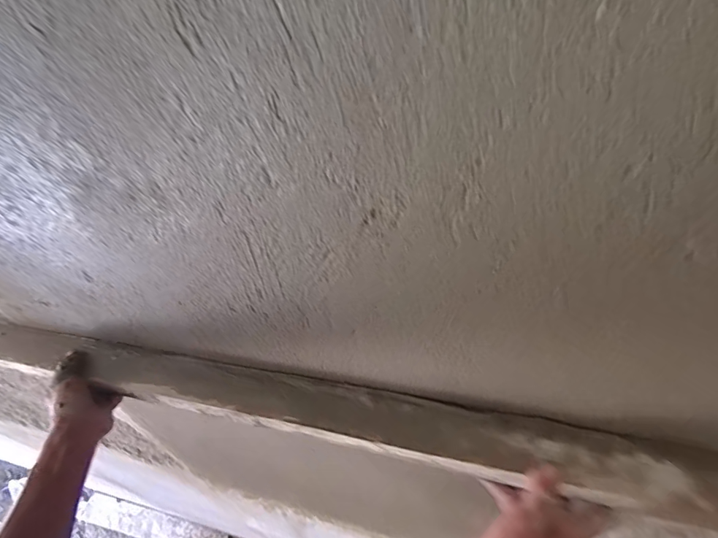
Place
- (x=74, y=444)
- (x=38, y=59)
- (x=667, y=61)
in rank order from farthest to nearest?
(x=74, y=444) → (x=38, y=59) → (x=667, y=61)

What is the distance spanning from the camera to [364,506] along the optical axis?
3.751 ft

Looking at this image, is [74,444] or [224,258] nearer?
[224,258]

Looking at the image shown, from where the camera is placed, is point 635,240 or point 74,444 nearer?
point 635,240

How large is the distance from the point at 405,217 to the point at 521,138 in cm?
7.9

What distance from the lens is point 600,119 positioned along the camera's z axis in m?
0.194

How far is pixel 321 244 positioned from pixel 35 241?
11.91 inches

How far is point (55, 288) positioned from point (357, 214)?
0.405 metres

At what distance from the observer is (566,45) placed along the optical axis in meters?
0.174

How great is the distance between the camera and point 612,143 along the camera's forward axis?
201 millimetres

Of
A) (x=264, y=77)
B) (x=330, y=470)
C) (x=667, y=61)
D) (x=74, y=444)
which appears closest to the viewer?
(x=667, y=61)

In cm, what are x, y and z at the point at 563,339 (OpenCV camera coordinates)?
(14.6, 5.2, 31.9)

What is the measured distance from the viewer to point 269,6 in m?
0.184

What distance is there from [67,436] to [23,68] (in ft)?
1.327

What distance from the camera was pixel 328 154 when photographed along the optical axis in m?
0.237

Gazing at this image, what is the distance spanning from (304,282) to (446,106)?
183mm

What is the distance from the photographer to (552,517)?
363mm

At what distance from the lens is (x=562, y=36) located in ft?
0.564

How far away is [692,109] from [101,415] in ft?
1.999

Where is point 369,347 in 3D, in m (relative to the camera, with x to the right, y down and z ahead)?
(0.009, 0.075, 0.401)

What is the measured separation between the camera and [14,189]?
336mm

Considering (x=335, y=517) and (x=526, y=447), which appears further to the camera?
(x=335, y=517)

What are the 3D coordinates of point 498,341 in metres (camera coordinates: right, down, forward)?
(0.109, 0.058, 0.344)
